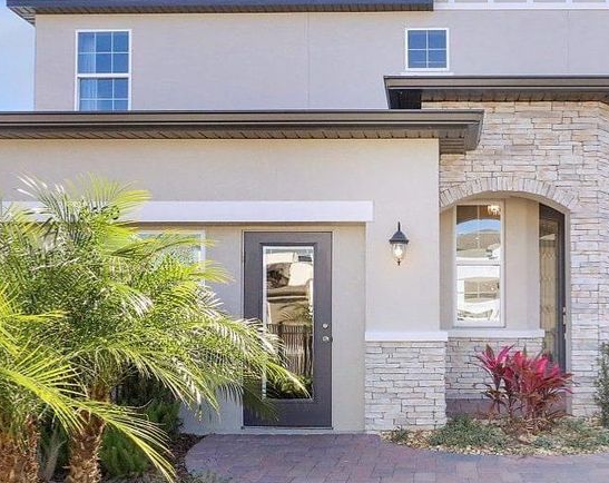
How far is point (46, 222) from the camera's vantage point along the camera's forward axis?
379cm

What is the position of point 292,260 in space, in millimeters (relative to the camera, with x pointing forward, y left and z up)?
(7849, 149, -243)

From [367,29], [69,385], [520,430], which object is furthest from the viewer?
[367,29]

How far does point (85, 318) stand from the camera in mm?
3385

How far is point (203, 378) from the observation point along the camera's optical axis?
12.5 ft

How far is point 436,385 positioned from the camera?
7.57 meters

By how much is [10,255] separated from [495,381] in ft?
19.2

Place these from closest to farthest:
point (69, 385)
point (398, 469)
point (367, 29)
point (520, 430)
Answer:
1. point (69, 385)
2. point (398, 469)
3. point (520, 430)
4. point (367, 29)

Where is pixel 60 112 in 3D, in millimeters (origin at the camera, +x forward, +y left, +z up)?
(7340, 2785, 1467)

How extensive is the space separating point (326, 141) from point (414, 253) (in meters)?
1.72

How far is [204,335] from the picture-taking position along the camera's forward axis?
12.9 feet

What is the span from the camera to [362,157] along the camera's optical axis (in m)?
7.69

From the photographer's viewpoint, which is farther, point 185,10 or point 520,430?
point 185,10

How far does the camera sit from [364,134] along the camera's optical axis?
755 cm

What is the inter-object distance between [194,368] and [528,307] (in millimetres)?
7593

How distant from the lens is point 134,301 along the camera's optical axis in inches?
130

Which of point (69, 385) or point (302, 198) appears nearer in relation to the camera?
point (69, 385)

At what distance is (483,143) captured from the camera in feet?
28.2

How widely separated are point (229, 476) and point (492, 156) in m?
5.43

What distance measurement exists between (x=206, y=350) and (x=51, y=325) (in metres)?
1.08

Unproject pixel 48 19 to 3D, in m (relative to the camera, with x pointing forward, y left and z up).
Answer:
(12.31, 4.89, 4.24)

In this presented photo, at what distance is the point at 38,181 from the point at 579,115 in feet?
22.9
